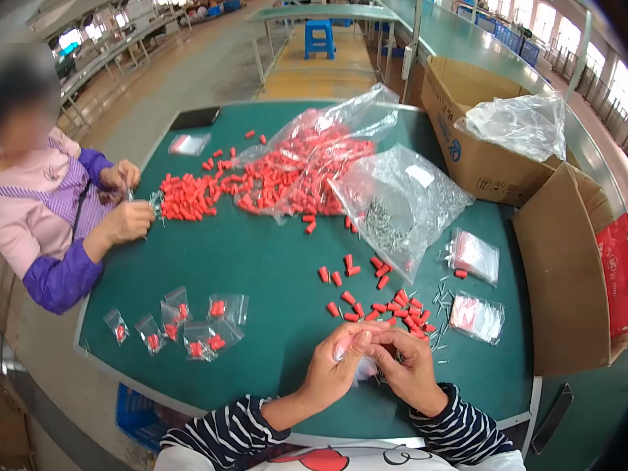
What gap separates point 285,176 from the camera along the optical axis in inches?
18.93

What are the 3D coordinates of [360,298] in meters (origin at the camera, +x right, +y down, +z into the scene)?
(0.074, 0.098, 0.378)

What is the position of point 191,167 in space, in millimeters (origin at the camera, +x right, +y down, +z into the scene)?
(-290, -166, 527)

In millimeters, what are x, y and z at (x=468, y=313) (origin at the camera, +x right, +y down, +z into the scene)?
(263, 127, 344)

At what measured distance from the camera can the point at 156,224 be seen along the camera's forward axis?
46.4 centimetres

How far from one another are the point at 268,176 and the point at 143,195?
321mm

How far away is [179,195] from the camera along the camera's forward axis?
477mm

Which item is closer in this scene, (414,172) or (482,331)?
(482,331)

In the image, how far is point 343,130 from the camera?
1.689ft

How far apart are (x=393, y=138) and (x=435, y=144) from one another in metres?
0.125

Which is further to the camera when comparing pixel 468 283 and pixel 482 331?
pixel 468 283

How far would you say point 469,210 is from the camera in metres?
0.435

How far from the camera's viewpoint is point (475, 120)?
1.159ft

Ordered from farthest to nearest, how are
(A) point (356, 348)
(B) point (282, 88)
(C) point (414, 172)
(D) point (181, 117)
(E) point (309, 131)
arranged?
(B) point (282, 88) > (D) point (181, 117) > (E) point (309, 131) > (C) point (414, 172) > (A) point (356, 348)

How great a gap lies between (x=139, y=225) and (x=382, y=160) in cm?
46.4

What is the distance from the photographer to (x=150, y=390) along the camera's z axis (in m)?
0.298

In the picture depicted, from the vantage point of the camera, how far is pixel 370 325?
0.906ft

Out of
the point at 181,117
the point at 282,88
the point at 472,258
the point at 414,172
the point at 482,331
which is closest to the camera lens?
the point at 482,331

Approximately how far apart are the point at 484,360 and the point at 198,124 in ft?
2.884

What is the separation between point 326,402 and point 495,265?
0.383 meters

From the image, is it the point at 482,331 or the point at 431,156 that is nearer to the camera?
the point at 482,331

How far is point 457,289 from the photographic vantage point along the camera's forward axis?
375 mm

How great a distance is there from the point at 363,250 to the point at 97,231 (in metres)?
0.499
